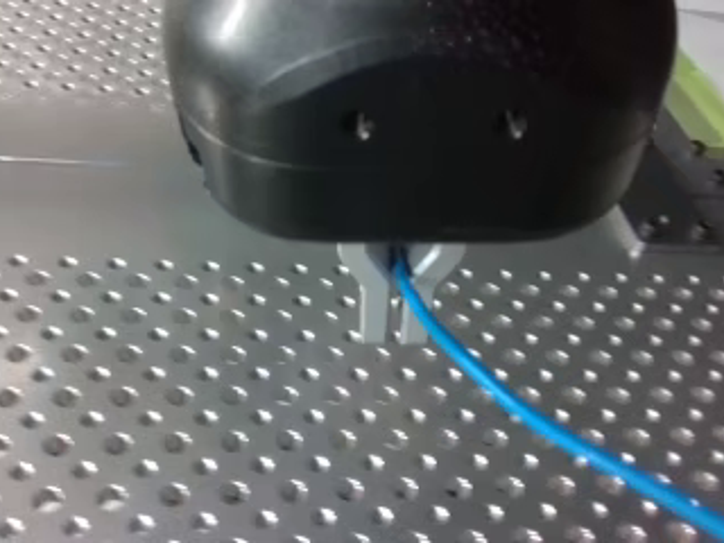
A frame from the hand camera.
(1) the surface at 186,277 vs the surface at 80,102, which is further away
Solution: The surface at 80,102
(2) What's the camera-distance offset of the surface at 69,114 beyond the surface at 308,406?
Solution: About 0.107 metres
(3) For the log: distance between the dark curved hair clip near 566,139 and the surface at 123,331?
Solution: This photo doesn't show any dark curved hair clip.
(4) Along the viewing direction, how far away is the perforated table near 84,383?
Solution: About 0.254 metres
